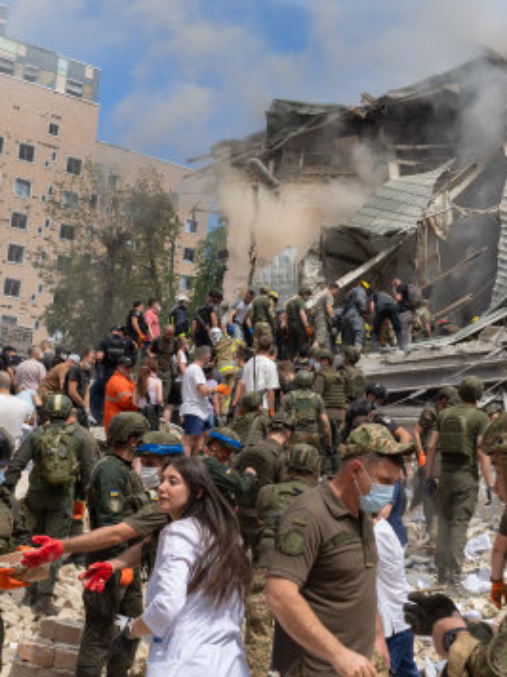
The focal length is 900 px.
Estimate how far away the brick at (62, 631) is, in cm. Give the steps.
Endpoints: (37, 627), (81, 633)
Physical size: about 31.5 cm
Apparent size = sqrt((81 - 37)^2 + (633 - 627)^2) = 44 px
Depth = focal length * physical size / apparent size = 900 * 31.5 / 44 = 644.3 cm
